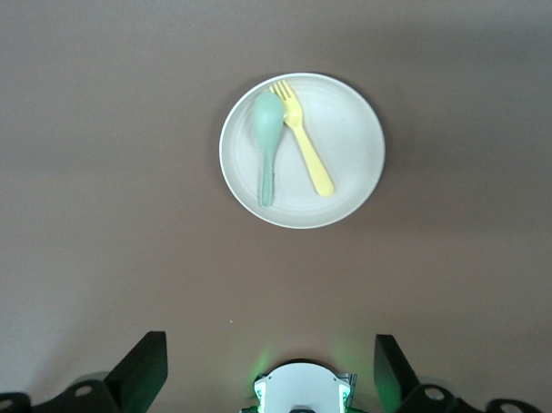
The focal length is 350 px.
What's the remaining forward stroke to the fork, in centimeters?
Along the gripper's pointing direction, the fork lies ahead of the fingertips by 26.4 centimetres.
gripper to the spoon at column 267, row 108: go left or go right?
To grasp the spoon, the jaws have to slide left.
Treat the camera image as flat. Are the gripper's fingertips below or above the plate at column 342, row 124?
In the camera image, the gripper's fingertips are below the plate at column 342, row 124.
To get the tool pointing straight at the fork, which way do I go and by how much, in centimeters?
Before approaching the fork, the arm must first move 1.0 centimetres right and 16.6 centimetres up.
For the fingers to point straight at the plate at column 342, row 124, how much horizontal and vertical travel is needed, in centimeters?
You point straight at the plate after moving 6.8 centimetres right and 15.6 centimetres up.
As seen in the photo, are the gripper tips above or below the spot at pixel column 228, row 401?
The gripper tips appear above the spot at pixel column 228, row 401 in the photo.
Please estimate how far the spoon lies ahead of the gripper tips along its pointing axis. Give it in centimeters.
Measured along the approach axis, the fingertips are short of the spoon by 24.9 centimetres.
